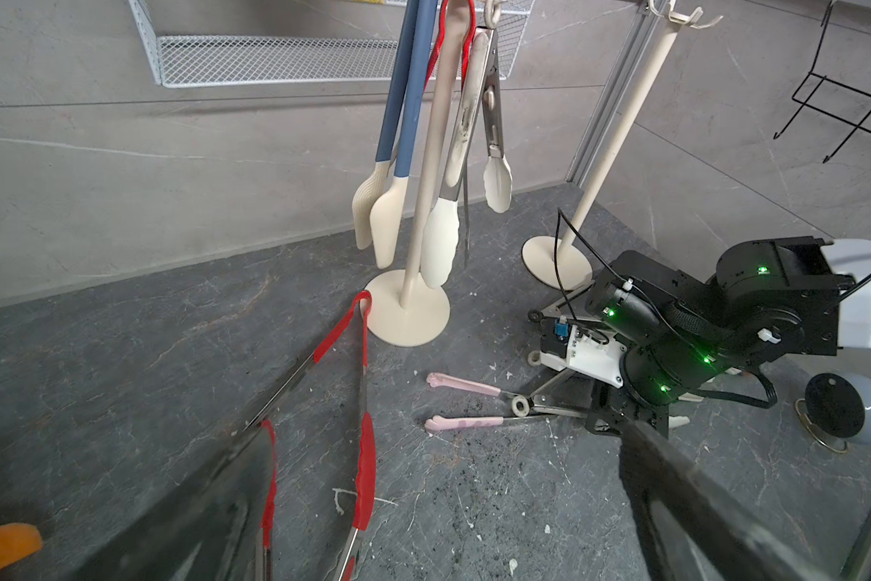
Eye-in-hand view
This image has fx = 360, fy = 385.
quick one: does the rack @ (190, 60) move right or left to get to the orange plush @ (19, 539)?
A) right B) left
B
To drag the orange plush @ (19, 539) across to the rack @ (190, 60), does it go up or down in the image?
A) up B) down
A
